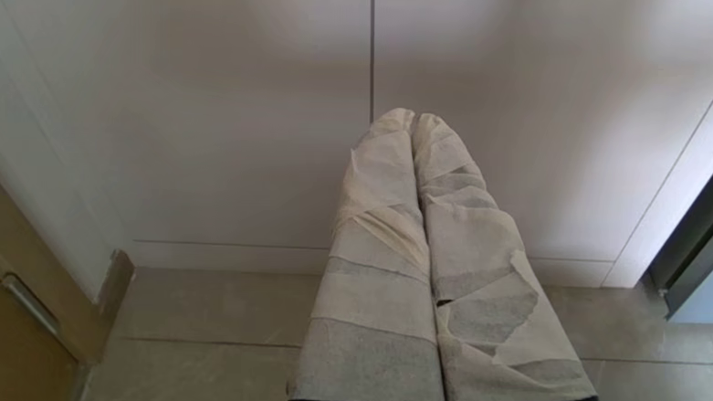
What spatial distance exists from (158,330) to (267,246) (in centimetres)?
25.8

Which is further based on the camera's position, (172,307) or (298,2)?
(172,307)

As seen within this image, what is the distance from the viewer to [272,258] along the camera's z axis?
1.15 meters

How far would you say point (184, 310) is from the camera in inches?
45.32

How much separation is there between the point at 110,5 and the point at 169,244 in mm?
543

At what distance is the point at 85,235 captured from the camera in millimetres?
1020

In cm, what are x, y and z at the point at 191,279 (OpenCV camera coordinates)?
(-32.7, 15.7, 118.8)

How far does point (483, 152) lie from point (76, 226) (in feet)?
2.18

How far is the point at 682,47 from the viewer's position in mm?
707

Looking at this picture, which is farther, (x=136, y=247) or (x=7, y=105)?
(x=136, y=247)

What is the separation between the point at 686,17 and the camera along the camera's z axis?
67.4cm

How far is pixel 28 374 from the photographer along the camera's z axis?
2.871 ft

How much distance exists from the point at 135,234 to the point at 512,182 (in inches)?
26.78

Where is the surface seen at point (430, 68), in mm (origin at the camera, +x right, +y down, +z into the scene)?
(94, -169, 749)

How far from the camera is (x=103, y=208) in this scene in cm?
102.8

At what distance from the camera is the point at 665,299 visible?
3.581 ft

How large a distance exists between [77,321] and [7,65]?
441 mm

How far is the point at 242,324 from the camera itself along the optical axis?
1138mm

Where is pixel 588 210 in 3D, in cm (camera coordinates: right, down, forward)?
(38.0, 1.6, 97.5)

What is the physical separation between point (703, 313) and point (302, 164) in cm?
76.4

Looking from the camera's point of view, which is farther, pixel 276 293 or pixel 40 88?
pixel 276 293
